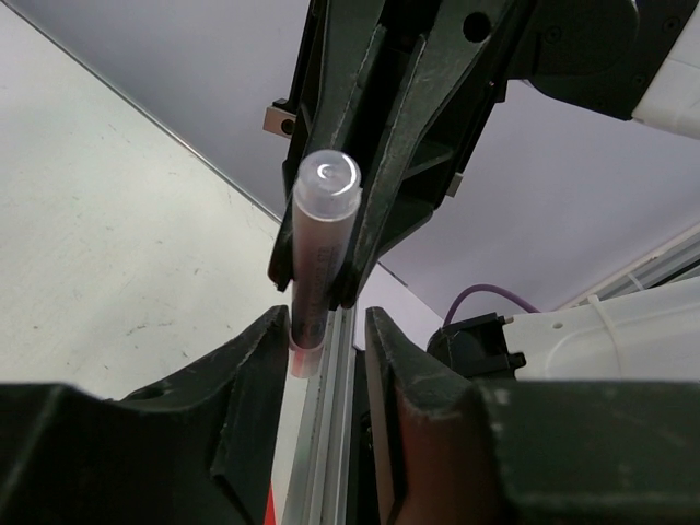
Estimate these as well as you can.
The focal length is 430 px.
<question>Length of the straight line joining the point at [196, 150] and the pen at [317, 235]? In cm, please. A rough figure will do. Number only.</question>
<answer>45</answer>
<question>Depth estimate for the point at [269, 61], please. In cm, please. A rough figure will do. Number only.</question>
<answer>47</answer>
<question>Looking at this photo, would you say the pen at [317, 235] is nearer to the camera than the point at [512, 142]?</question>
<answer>Yes</answer>
